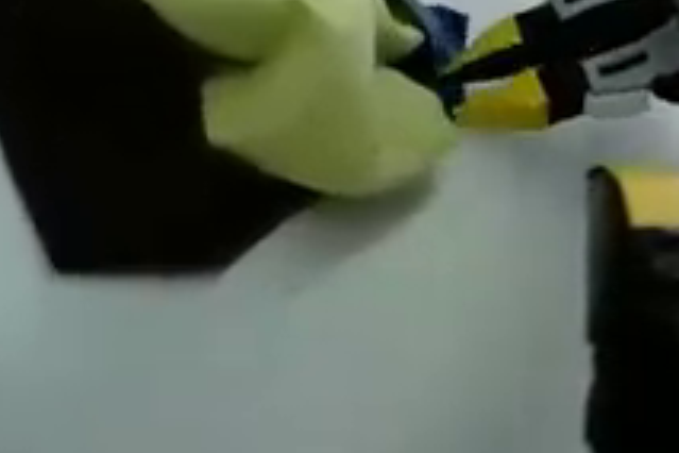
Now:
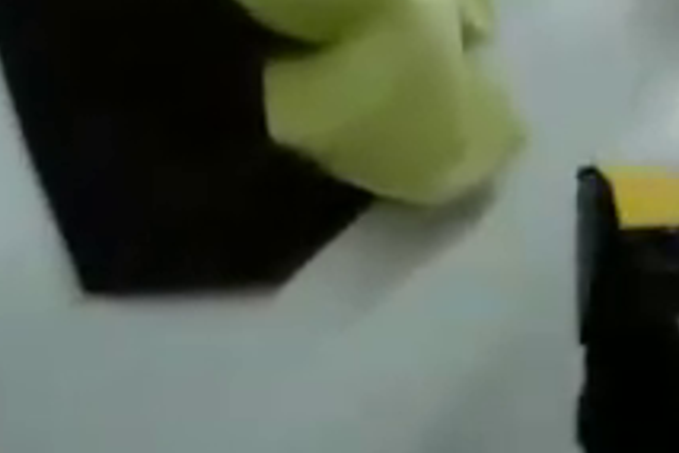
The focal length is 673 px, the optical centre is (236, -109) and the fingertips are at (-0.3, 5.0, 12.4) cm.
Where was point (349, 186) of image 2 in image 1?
[284, 182]
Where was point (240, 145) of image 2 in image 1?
[187, 149]
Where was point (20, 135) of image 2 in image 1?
[0, 154]
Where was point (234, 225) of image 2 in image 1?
[186, 218]
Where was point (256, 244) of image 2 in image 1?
[206, 235]
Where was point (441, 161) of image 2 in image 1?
[362, 155]
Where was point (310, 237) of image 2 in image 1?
[252, 227]
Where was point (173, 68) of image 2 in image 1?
[126, 88]
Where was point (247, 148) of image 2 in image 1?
[194, 152]
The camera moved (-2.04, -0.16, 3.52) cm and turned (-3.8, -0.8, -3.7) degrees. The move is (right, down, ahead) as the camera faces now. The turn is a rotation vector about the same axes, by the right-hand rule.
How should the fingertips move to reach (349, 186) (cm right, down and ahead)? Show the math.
In image 1: (284, 182)
Lens distortion: too large to triangulate
Depth by eye ~ 19.7 cm
Right of the camera ~ 3.6 cm
Down from the camera ~ 9.4 cm
Offset = (right, down, depth) - fingertips = (3.6, 9.4, 19.7) - (-0.3, 5.0, 12.4) = (3.9, 4.4, 7.3) cm
Between the fingers? no
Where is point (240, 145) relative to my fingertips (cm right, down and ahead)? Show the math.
In image 1: (187, 149)
Lens distortion: too large to triangulate
Depth by eye ~ 18.6 cm
Right of the camera ~ 0.1 cm
Down from the camera ~ 7.4 cm
Offset = (right, down, depth) - fingertips = (0.1, 7.4, 18.6) - (-0.3, 5.0, 12.4) = (0.4, 2.4, 6.2) cm
Between the fingers? no
